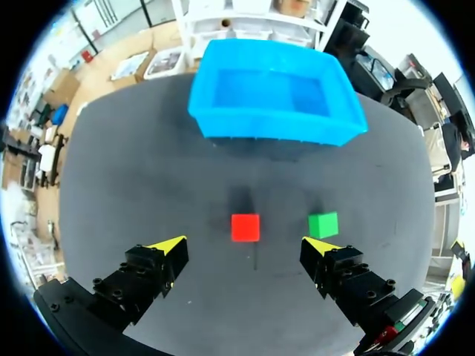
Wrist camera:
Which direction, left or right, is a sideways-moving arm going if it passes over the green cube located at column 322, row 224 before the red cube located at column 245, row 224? Left
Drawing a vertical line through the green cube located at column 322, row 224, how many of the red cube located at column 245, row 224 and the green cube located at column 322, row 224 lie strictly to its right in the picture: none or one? None
